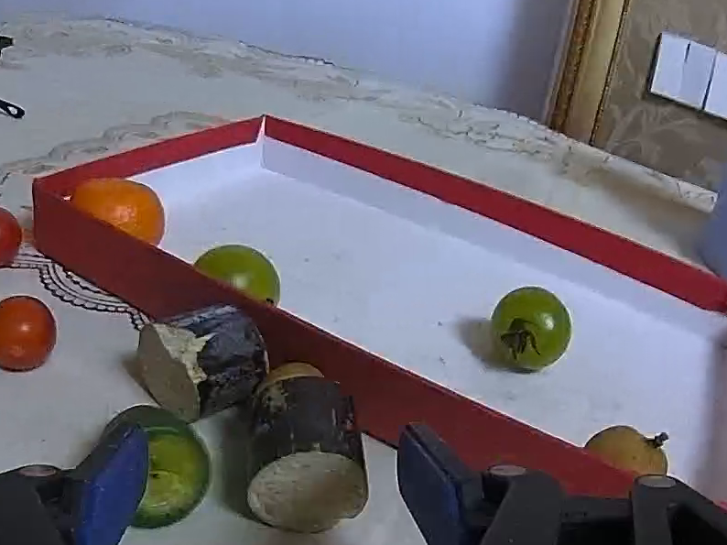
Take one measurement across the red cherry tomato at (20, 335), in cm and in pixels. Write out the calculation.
Real size: about 2.6 cm
Opposite edges: (20, 296), (20, 370)
Size in pixels = 370 - 296 = 74 px
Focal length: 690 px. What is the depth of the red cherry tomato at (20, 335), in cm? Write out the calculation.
Distance from the camera = focal length * real size / size in pixels = 690 * 2.6 / 74 = 24.2 cm
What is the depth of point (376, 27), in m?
1.041
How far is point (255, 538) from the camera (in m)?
0.184
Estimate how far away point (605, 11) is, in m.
0.819
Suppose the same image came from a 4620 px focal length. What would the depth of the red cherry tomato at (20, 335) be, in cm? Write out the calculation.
Distance from the camera = focal length * real size / size in pixels = 4620 * 2.6 / 74 = 162.3 cm
